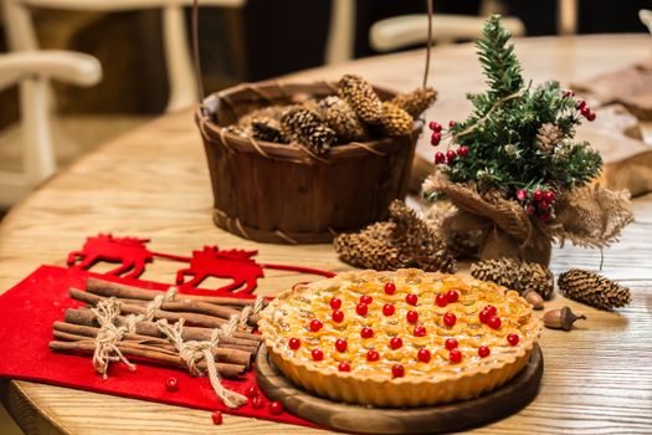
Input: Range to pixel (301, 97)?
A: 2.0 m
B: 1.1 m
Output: A
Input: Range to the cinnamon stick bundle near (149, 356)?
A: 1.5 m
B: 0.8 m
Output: A
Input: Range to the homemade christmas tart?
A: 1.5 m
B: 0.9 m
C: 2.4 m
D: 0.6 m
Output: A
